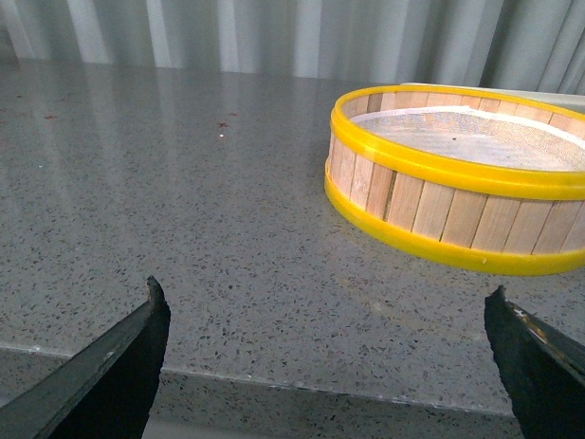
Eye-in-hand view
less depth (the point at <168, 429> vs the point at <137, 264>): point at <168, 429>
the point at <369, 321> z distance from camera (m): 0.19
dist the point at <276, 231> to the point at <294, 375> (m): 0.12
